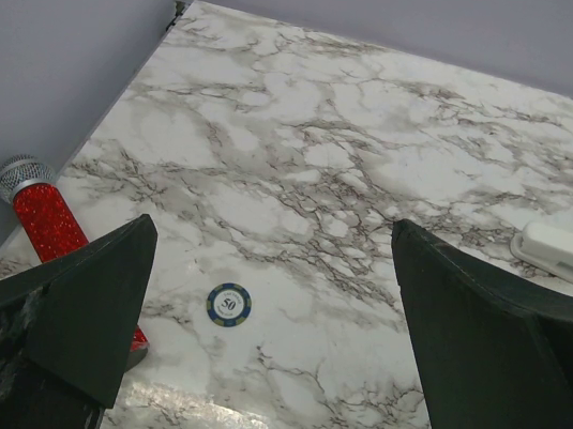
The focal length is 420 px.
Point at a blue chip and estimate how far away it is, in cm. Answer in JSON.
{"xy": [228, 303], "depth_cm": 37.5}
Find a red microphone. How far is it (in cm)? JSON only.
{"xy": [24, 180], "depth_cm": 37.8}
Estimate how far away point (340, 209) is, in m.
0.45
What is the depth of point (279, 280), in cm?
39.4
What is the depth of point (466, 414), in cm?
8.8
